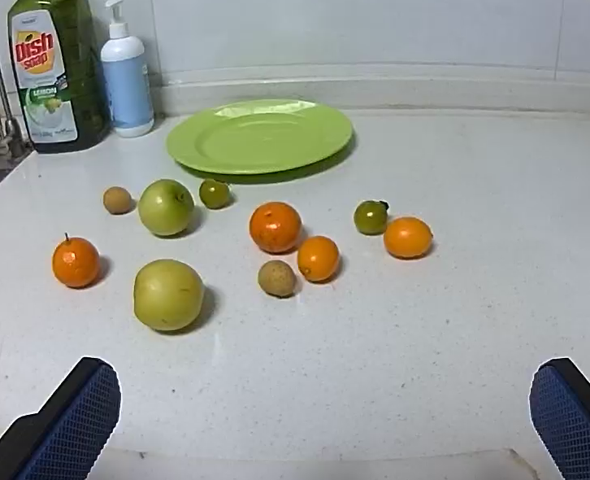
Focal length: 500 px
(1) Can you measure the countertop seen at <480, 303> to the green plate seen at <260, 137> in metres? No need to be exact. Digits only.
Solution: 0.36
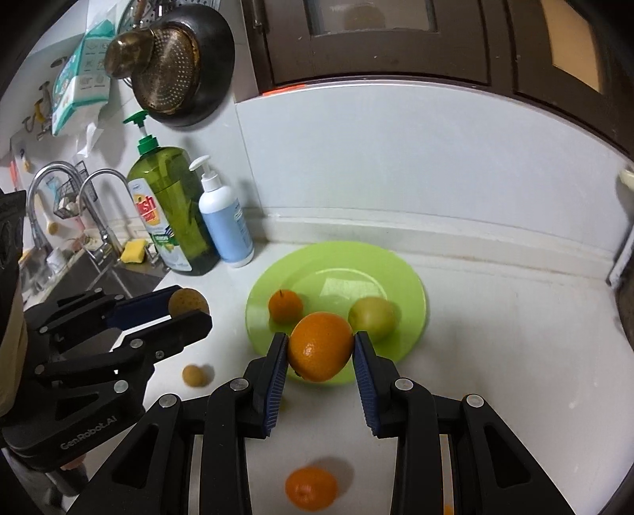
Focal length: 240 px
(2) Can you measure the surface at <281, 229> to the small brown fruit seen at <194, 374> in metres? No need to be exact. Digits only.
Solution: 0.27
